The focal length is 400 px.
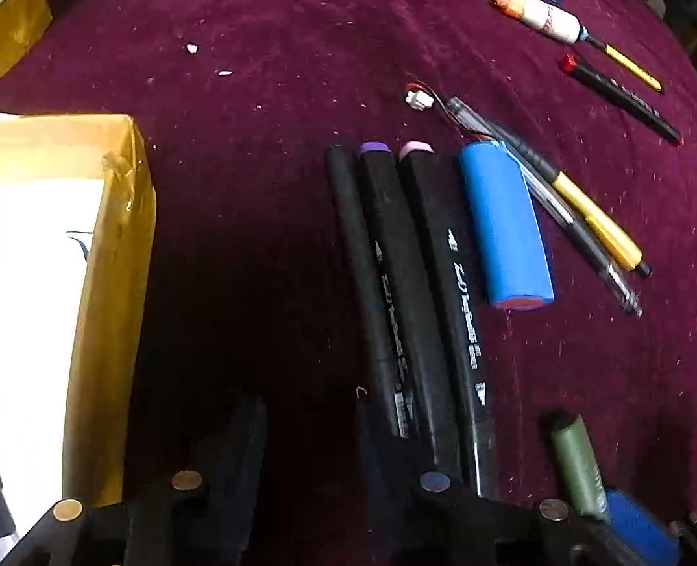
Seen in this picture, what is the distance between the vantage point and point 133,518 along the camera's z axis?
0.188 feet

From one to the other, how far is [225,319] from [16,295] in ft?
0.270

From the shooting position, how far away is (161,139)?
14.8 cm

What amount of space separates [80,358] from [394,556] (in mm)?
82

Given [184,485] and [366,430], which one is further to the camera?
[366,430]

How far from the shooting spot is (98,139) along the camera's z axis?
0.104 m

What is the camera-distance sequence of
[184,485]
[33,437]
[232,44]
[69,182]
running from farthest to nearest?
[232,44] > [69,182] > [33,437] > [184,485]

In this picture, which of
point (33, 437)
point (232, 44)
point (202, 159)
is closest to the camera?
point (33, 437)

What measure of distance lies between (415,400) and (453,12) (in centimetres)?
25.4

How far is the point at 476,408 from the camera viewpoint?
0.124 meters

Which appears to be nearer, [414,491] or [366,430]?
[414,491]

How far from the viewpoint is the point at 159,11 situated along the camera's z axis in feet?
0.572

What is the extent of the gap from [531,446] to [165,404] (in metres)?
0.140

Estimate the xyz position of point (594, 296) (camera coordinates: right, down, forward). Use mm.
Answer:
(122, 5, 171)

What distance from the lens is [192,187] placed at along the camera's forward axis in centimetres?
14.4

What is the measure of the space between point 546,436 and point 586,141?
18.1 centimetres

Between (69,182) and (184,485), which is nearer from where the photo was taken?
(184,485)

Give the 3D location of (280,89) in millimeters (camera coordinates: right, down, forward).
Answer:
(-30, -91, 168)

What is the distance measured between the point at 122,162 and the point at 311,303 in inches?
3.09

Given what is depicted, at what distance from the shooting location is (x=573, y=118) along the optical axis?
215mm

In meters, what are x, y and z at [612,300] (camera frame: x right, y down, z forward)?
(0.137, 0.007, 0.174)

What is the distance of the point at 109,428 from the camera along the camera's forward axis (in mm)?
91

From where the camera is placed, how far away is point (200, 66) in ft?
0.540
